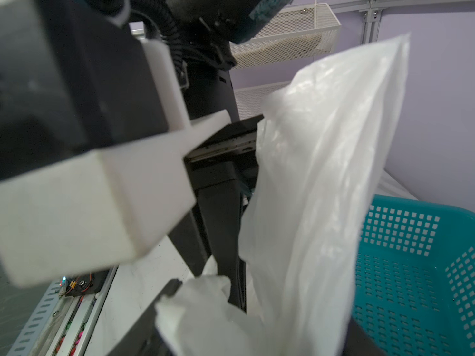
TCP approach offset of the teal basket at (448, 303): 14.2 cm
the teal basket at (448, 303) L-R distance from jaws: right 32.1 cm
